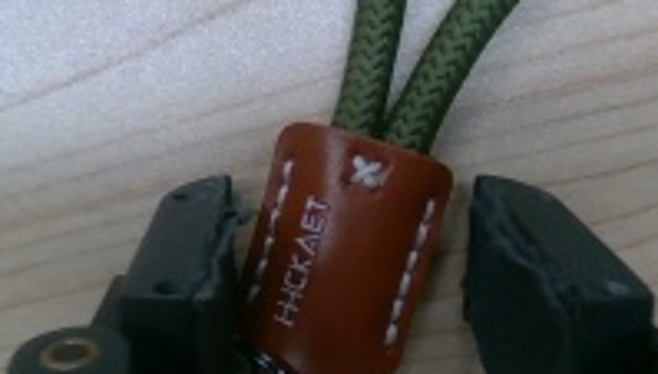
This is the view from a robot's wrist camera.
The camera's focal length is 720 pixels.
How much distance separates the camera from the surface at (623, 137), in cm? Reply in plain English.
The depth at the surface at (623, 137) is 11.0 cm.

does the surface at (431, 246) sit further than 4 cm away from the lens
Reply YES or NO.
YES

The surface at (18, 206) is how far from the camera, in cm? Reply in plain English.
The range from the camera to the surface at (18, 206) is 10.9 cm.

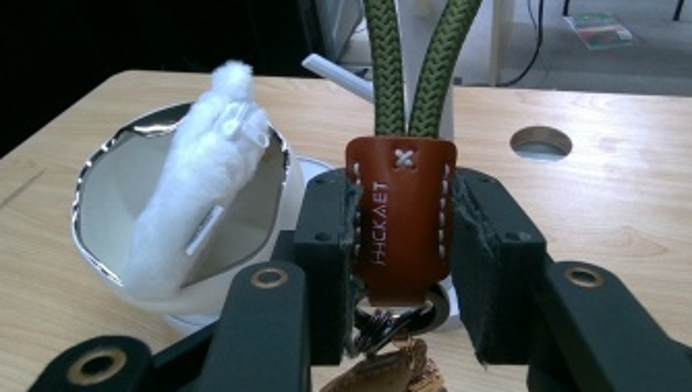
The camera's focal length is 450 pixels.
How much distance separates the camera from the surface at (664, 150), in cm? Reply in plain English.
The depth at the surface at (664, 150) is 34.7 cm.

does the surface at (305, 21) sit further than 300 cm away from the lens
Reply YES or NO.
NO

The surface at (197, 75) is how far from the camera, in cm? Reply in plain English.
The range from the camera to the surface at (197, 75) is 57.9 cm.

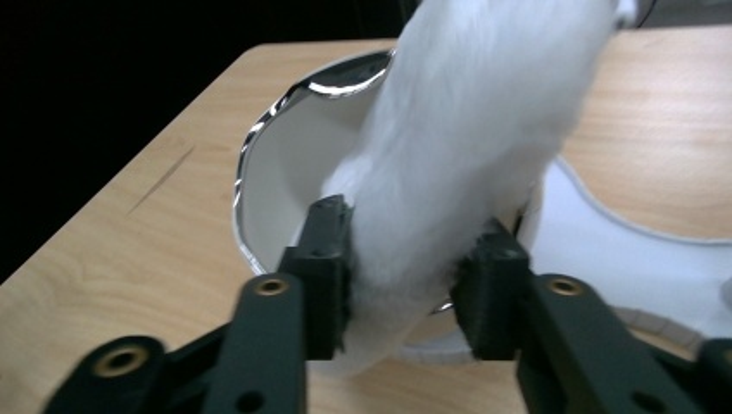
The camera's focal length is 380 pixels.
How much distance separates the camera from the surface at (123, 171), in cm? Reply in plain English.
The depth at the surface at (123, 171) is 40.1 cm.

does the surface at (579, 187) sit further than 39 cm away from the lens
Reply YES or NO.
NO

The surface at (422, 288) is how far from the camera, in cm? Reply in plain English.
The range from the camera to the surface at (422, 288) is 8.9 cm.

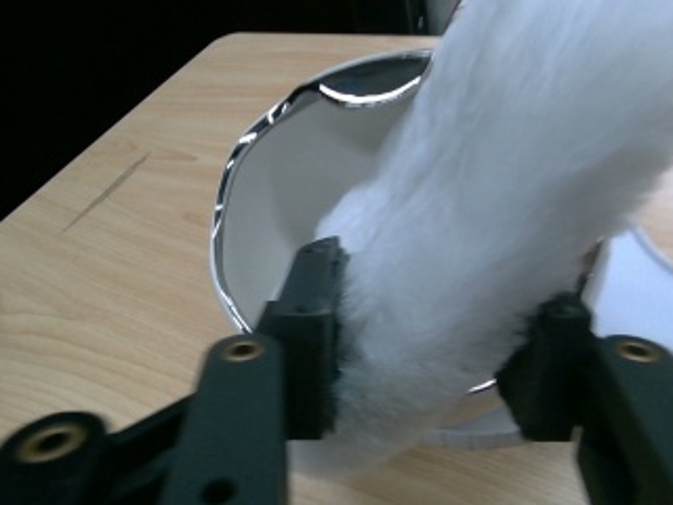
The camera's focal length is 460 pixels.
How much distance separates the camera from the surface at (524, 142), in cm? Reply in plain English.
The depth at the surface at (524, 142) is 6.5 cm.

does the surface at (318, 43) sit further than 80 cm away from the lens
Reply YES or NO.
NO

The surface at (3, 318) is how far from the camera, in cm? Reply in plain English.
The range from the camera to the surface at (3, 318) is 30.7 cm.

